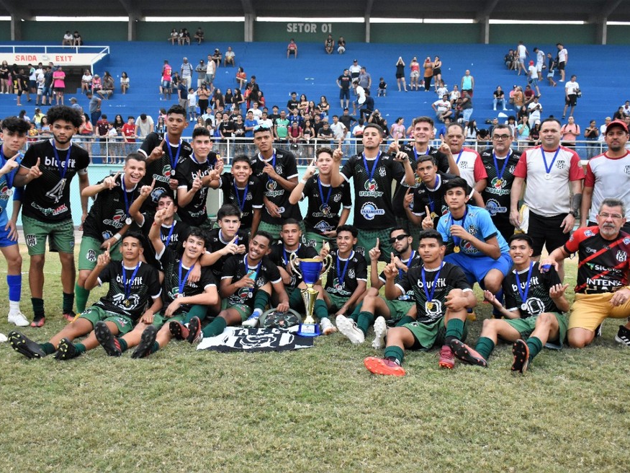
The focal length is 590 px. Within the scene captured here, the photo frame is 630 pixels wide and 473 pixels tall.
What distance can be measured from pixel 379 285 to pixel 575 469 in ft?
10.9

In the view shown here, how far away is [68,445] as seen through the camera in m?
3.61

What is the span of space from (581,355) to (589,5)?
113 feet

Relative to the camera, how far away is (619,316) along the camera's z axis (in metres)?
5.73

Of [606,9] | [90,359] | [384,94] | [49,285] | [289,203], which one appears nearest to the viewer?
[90,359]

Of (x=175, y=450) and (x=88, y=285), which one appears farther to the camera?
(x=88, y=285)

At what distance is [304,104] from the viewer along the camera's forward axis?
910 inches

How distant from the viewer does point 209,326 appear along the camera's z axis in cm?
591

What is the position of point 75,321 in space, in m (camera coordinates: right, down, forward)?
(-2.30, 0.82, 5.61)

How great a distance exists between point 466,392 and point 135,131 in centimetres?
1738

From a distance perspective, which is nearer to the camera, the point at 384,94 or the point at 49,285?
the point at 49,285

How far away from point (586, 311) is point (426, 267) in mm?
1617

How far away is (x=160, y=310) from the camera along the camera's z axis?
244 inches

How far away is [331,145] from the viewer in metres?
18.3

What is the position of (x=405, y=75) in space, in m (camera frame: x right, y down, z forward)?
(4.67, -8.28, 30.14)

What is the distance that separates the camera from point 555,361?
5.15 m

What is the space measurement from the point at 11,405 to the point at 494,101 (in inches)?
1011

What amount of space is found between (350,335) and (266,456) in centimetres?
226

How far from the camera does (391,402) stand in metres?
4.23

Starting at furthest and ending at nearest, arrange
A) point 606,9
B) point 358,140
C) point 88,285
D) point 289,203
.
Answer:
point 606,9 → point 358,140 → point 289,203 → point 88,285

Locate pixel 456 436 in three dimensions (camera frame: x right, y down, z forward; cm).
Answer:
(91, 128, 375)

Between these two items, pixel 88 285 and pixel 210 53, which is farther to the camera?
pixel 210 53

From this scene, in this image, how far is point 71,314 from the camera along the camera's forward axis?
22.3 feet
